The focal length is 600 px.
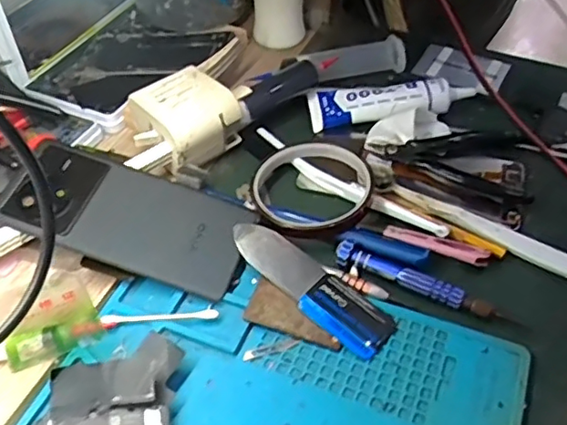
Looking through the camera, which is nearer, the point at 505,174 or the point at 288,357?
the point at 288,357

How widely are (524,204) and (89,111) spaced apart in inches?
13.66

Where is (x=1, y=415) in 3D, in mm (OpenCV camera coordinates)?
(-156, 112, 334)

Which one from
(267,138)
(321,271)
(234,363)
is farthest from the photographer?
(267,138)

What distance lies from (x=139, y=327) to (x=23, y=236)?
10.3 cm

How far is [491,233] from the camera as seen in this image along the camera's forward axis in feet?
1.34

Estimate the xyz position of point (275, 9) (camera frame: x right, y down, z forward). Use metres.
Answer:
(-0.007, -0.189, 0.561)

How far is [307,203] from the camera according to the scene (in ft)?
1.47

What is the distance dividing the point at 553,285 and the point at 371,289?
11.8cm

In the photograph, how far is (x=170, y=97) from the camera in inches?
17.59

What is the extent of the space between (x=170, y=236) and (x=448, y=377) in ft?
0.63

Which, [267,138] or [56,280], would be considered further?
[267,138]

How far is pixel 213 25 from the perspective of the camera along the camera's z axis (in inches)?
22.71

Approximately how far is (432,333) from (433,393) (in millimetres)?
38

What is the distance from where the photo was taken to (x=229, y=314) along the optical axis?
37.2 cm

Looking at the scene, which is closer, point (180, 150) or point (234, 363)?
point (234, 363)

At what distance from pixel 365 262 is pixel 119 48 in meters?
0.33

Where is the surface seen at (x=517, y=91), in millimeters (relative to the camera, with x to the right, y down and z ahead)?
(225, -116, 581)

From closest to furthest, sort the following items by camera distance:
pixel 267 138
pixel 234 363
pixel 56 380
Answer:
1. pixel 56 380
2. pixel 234 363
3. pixel 267 138

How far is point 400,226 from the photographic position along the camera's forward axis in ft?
1.39

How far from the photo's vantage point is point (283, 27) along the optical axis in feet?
1.88

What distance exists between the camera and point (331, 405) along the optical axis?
0.33 metres

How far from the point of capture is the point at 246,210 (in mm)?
416
